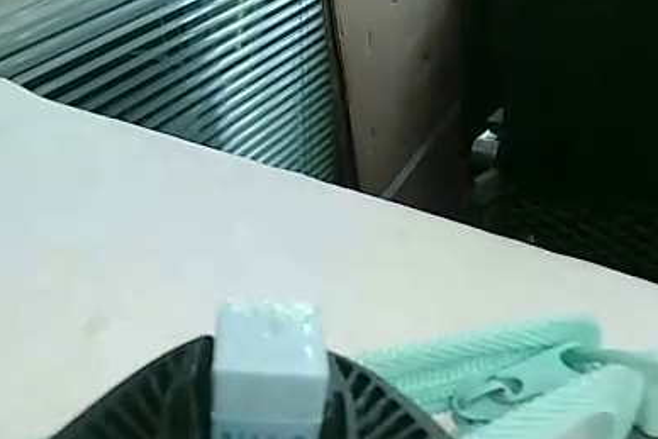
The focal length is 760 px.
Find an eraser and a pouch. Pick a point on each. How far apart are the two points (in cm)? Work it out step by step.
Eraser: at (270, 436), depth ≈ 12.4 cm
Pouch: at (487, 361), depth ≈ 18.3 cm
Difference in the image plane ≈ 5.1 cm
Depth difference = 18.3 − 12.4 = 5.9 cm
Straight-line distance = √(difference in the image plane² + depth difference²) = √(5.1² + 5.9²) = 7.8 cm
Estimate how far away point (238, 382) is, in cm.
12.0
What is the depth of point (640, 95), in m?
0.614
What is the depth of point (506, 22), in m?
0.647
